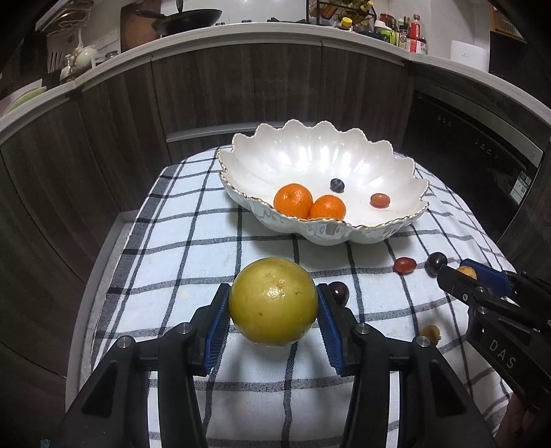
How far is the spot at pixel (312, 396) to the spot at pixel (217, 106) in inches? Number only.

31.4

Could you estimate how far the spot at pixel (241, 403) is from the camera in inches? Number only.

4.8

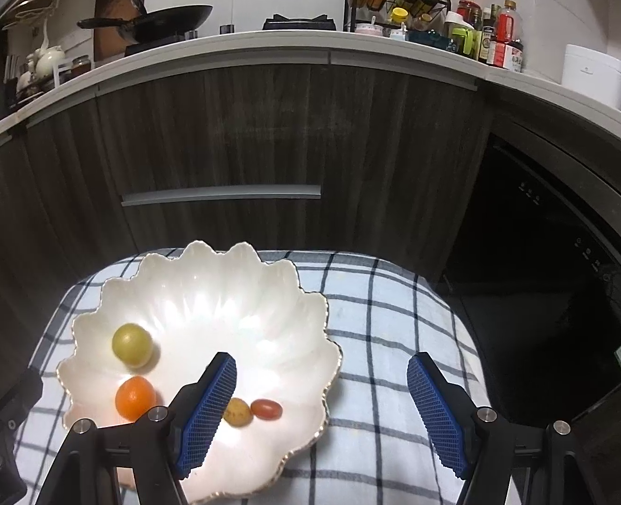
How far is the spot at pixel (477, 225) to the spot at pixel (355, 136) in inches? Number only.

14.9

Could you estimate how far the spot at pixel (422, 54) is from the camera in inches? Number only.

18.7

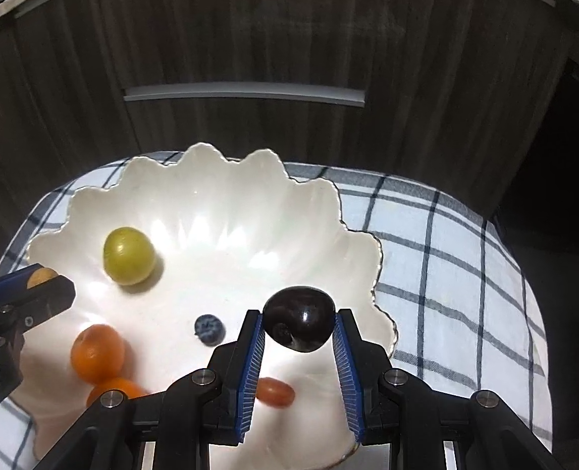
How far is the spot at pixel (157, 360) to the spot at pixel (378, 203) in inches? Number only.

9.8

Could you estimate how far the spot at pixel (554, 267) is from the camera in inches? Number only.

17.3

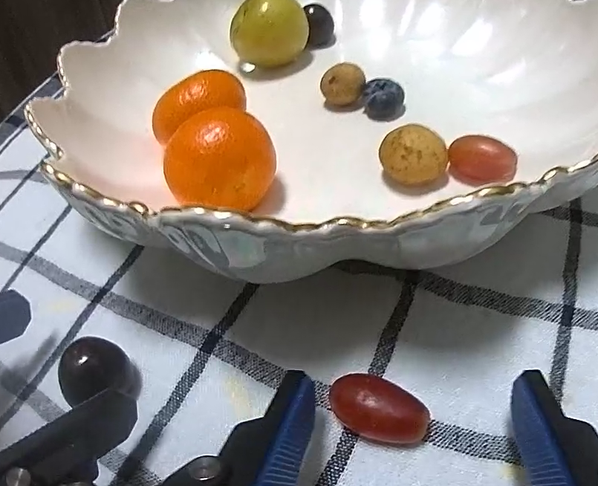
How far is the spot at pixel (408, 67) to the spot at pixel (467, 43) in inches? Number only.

1.6

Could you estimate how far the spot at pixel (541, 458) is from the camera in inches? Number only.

3.2

